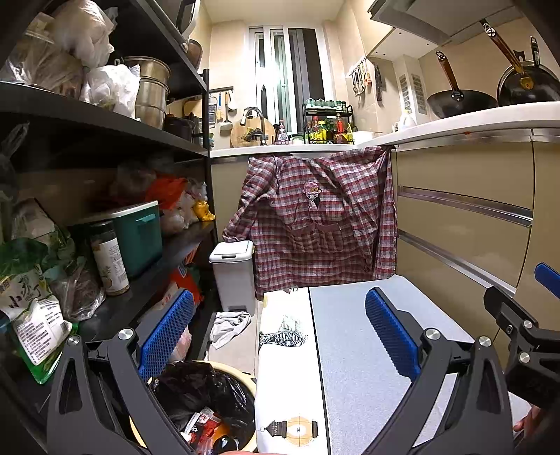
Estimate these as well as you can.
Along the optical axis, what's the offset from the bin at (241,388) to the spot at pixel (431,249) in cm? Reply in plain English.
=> The difference in camera distance, the spot at pixel (431,249) minus the bin at (241,388), is 24.3 cm.
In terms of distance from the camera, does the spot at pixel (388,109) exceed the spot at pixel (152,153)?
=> yes
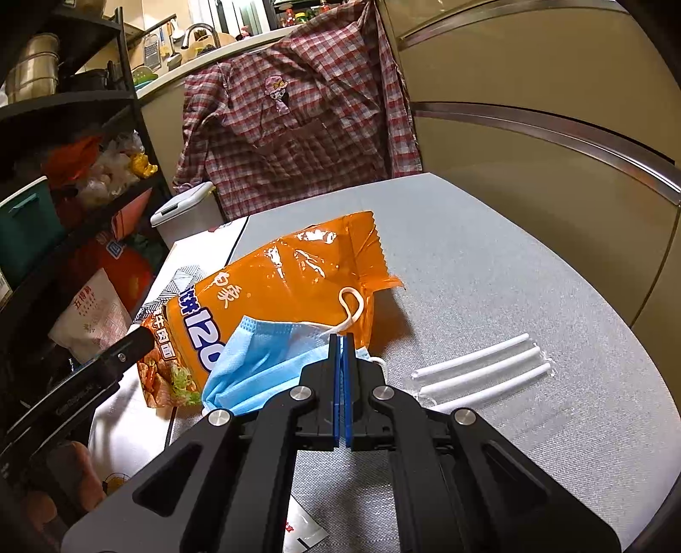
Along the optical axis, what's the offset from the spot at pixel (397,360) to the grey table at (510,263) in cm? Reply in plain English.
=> The difference in camera distance, the grey table at (510,263) minus the spot at pixel (397,360), is 4.8 cm.
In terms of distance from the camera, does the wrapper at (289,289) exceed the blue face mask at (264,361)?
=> yes
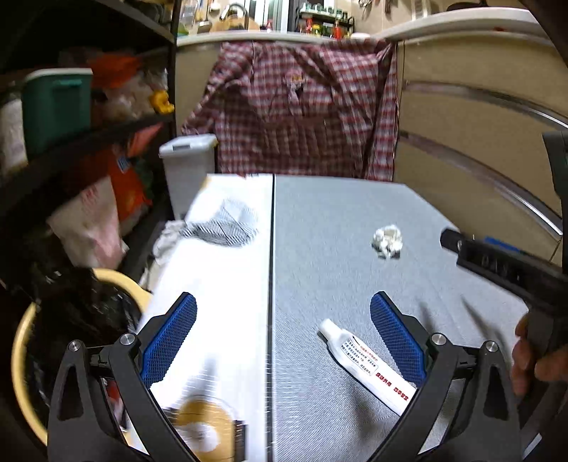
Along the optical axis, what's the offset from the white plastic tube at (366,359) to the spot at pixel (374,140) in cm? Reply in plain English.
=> The difference in camera distance, the spot at pixel (374,140) minus the white plastic tube at (366,359), is 53.0 cm.
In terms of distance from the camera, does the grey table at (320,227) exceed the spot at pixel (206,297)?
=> yes
